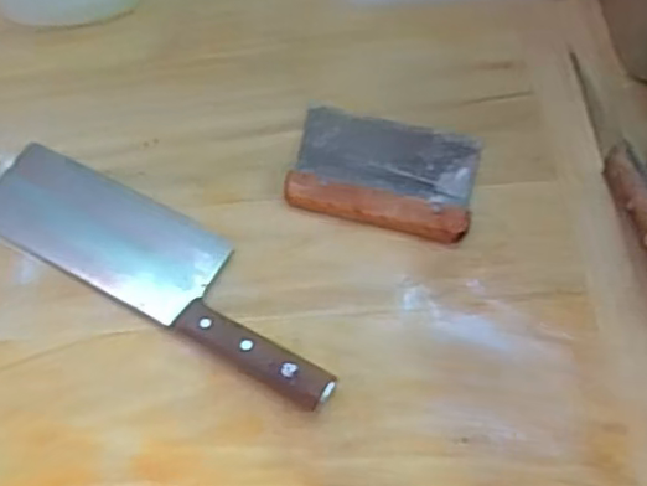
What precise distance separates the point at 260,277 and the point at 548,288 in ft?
0.73

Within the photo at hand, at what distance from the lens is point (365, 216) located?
2.058 feet

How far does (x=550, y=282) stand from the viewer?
0.63m

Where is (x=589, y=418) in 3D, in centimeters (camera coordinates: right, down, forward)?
(18.8, 12.8, 57.6)

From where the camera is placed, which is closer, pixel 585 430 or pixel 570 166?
pixel 585 430

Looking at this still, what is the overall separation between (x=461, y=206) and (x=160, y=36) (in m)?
0.31

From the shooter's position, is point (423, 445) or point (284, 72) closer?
point (423, 445)

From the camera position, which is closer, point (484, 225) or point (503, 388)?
point (503, 388)

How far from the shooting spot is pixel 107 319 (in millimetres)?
569

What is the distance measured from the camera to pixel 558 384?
58.0 cm

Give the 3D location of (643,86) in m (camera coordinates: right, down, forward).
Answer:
(0.270, -0.131, 0.728)

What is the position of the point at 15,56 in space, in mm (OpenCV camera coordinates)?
(-276, -167, 676)

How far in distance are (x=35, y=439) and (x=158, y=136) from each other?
0.916ft

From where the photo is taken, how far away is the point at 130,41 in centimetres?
69.7

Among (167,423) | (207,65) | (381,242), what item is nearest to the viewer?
(167,423)

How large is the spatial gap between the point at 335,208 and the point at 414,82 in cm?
15.4

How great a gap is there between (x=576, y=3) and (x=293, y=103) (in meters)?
0.28

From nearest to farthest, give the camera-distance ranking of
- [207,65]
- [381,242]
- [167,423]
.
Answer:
[167,423] → [381,242] → [207,65]

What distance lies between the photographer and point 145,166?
0.64 m

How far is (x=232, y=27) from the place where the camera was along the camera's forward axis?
719mm

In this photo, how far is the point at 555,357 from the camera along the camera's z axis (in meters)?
0.59

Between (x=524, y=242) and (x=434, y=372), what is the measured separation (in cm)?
14.3

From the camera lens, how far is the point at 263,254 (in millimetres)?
611
